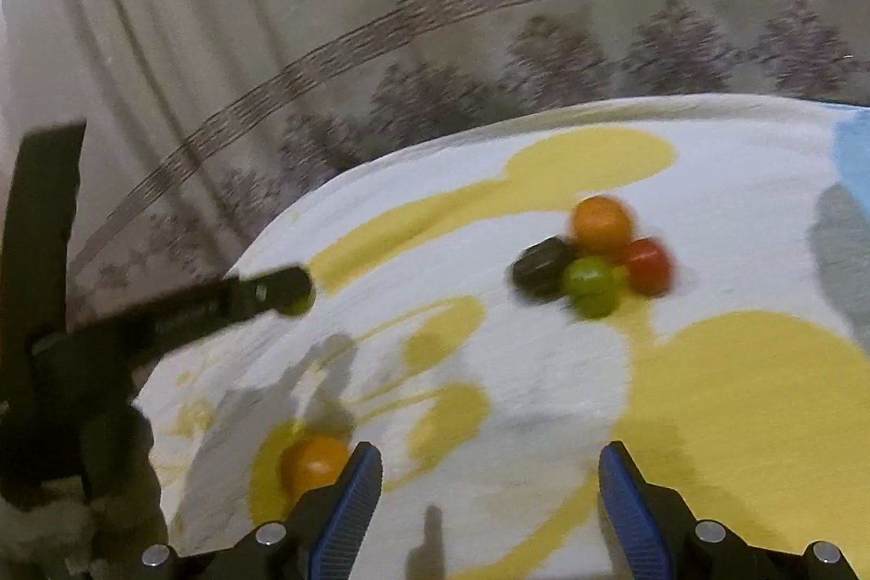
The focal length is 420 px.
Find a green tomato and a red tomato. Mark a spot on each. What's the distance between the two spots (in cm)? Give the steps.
Green tomato: at (588, 279), depth ≈ 19.9 cm
Red tomato: at (649, 266), depth ≈ 19.4 cm
Difference across the image ≈ 3.1 cm
Depth difference = 19.9 - 19.4 = 0.5 cm
Straight-line distance = √(difference across the image² + depth difference²) = √(3.1² + 0.5²) = 3.1 cm
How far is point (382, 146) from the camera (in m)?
0.534
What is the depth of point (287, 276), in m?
0.188
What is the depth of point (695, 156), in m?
0.276
